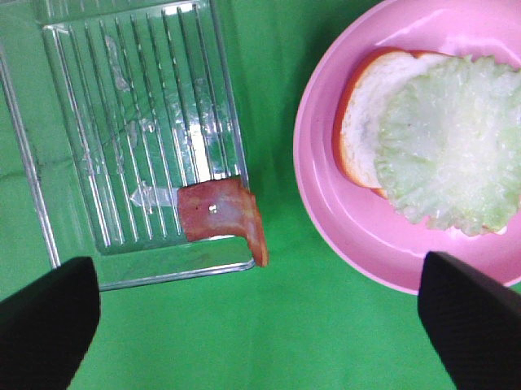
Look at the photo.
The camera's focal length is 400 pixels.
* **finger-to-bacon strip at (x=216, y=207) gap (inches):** 7
